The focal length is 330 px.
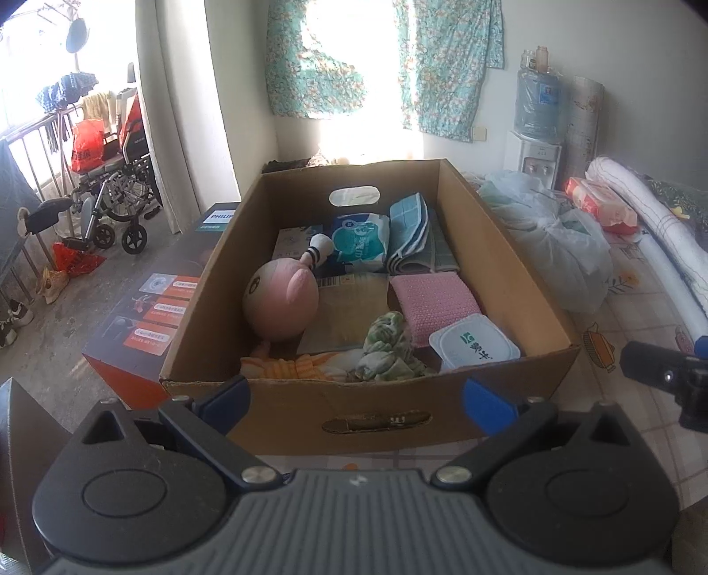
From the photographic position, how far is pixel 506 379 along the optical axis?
0.20 meters

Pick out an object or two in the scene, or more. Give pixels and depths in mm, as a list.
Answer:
- printed carton (163, 304): 516 mm
- pink cloth (433, 301): 357 mm
- pink plush doll (281, 301): 306 mm
- orange striped cloth (282, 367): 285 mm
- blue-white pack (361, 240): 435 mm
- open cardboard box (499, 248): 305 mm

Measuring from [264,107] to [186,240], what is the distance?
57.80 inches

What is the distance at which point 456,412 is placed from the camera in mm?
227

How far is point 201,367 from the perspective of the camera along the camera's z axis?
24.3 centimetres

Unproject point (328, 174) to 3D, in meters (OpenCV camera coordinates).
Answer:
(-0.046, -0.198, 0.484)

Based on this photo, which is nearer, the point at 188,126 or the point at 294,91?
the point at 188,126

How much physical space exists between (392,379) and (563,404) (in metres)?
0.19

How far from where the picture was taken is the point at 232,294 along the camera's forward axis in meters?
0.32

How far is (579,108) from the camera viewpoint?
4.367 feet

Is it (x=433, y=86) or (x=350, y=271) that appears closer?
(x=350, y=271)

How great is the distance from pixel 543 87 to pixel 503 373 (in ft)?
5.89

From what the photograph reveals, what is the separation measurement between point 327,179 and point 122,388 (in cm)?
50.5

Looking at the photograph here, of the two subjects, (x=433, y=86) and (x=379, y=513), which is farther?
(x=433, y=86)

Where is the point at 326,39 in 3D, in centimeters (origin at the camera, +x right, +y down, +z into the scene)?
(-17.5, -148.2, 142.5)

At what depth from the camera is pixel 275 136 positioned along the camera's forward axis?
188.7 centimetres

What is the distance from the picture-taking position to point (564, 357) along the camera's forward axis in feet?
0.64

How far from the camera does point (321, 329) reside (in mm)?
351
